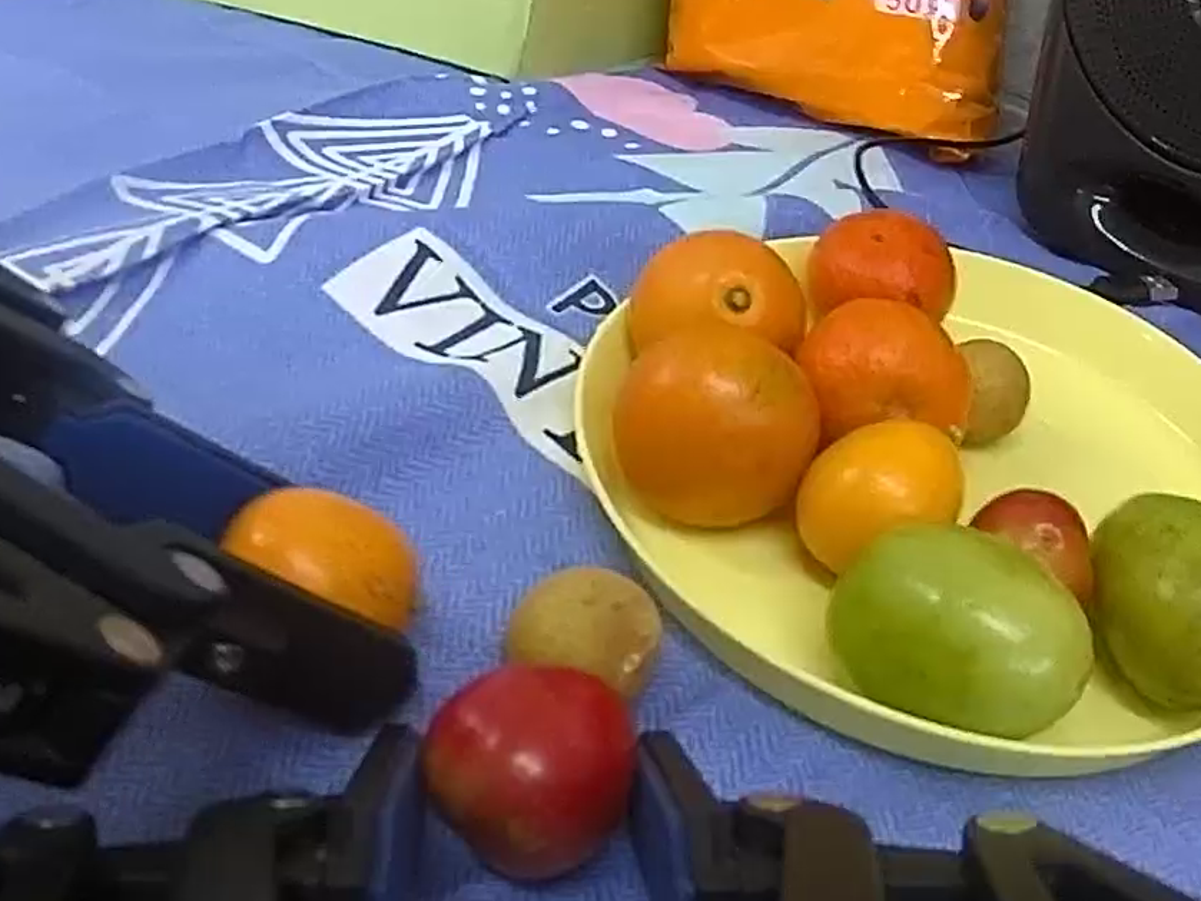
Is it the green fruit at 951,628 or the red fruit at 528,757 that's closer to the camera?
A. the red fruit
B. the green fruit
A. the red fruit
How much is the width of the red fruit at 528,757?
A. 27 millimeters
B. 15 millimeters
A. 27 millimeters
